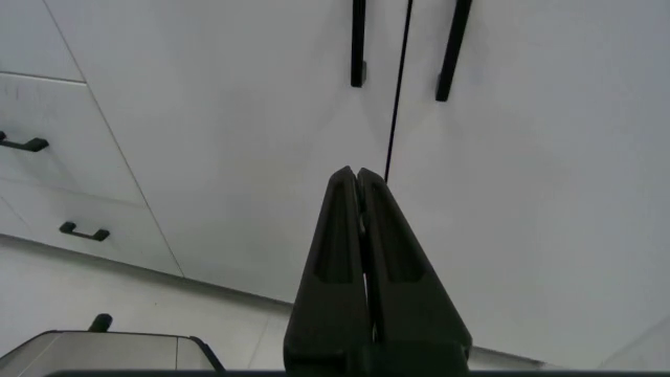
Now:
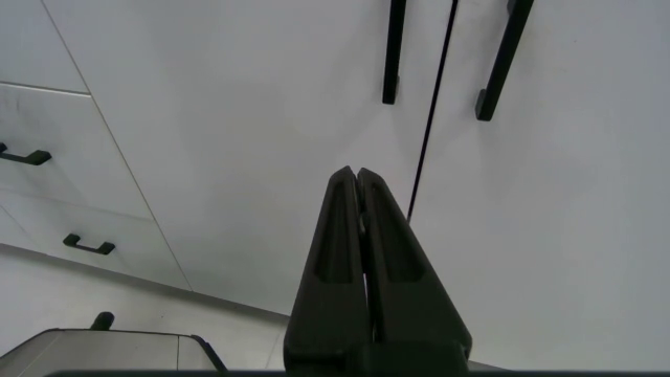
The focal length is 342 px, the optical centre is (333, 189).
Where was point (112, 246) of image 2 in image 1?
[107, 233]
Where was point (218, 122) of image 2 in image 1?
[204, 107]
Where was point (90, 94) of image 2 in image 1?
[86, 83]
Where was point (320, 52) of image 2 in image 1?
[296, 41]
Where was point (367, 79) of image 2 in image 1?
[339, 65]
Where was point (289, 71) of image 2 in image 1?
[268, 59]
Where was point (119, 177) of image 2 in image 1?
[113, 163]
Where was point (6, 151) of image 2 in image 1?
[6, 139]
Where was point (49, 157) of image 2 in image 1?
[46, 145]
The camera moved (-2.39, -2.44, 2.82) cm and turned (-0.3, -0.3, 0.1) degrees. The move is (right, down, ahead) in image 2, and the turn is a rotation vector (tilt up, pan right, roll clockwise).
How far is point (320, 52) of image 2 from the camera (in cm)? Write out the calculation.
Match in image 1: (296, 41)
Lens distortion: small
Without the rotation = (296, 41) rotated by (0.3, 0.3, -0.1) degrees = (297, 39)
Parallax in x = 297 - 320 = -23 px
Pixels from centre = 297 - 333 = -36 px
Depth = (focal length * move right - pixels from centre * move ahead) / parallax = (342 * (-2.39) - (-36) * 2.82) / (-23) = (-817.38 - (-101.52)) / (-23) = -715.86 / (-23) = 31.1 cm
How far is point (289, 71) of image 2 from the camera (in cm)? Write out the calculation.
Match in image 1: (268, 59)
Lens distortion: small
Without the rotation = (268, 59) rotated by (0.3, 0.3, -0.1) degrees = (269, 57)
Parallax in x = 269 - 289 = -20 px
Pixels from centre = 269 - 333 = -64 px
Depth = (focal length * move right - pixels from centre * move ahead) / parallax = (342 * (-2.39) - (-64) * 2.82) / (-20) = (-817.38 - (-180.48)) / (-20) = -636.9 / (-20) = 31.8 cm
